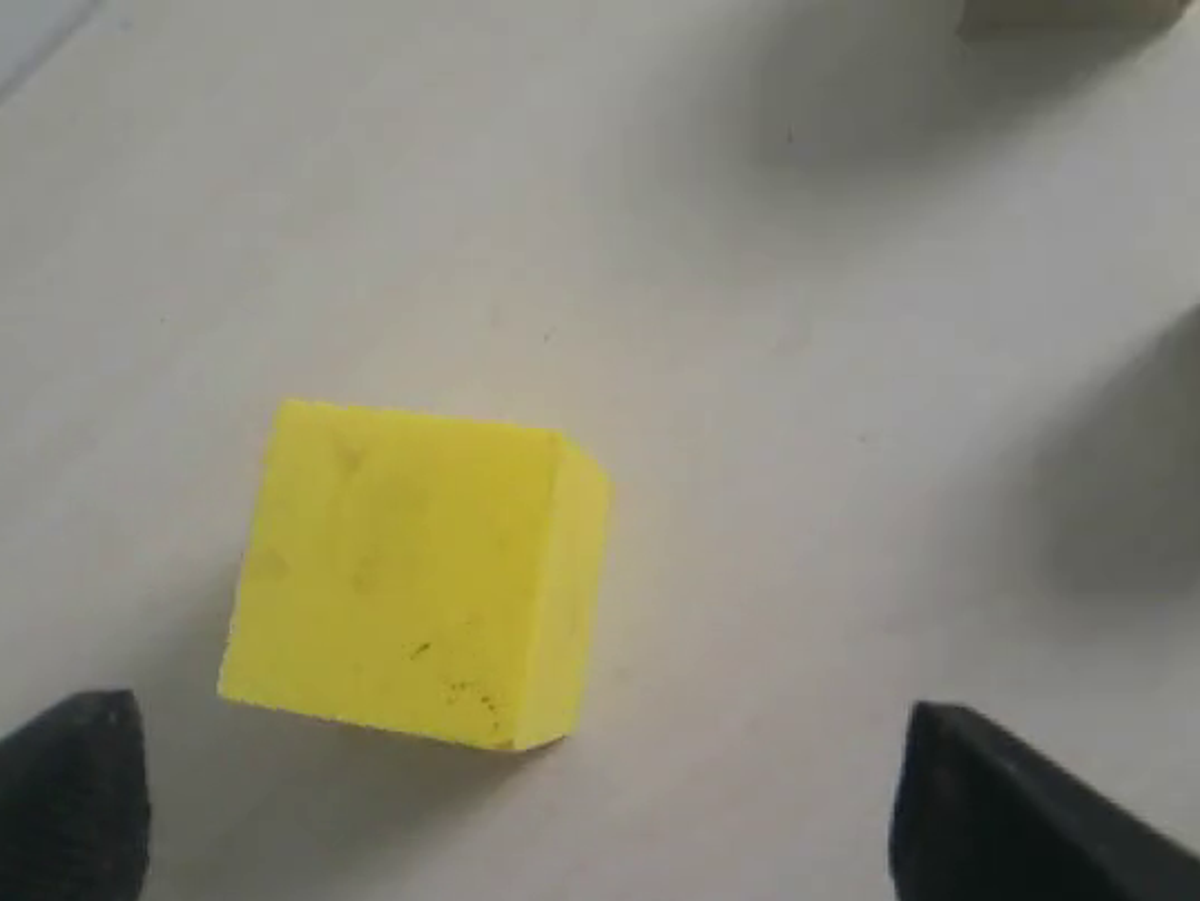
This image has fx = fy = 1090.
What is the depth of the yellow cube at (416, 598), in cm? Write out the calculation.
True size ≈ 5.9 cm
Edges: (392, 730), (449, 419)
Size in the image = √((449 − 392)² + (730 − 419)²) = 316 px
Depth = focal length × true size ÷ size in the image = 1090 × 5.9 ÷ 316 = 20.4 cm
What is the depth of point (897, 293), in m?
0.25
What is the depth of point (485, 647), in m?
0.20
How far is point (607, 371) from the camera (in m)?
0.27
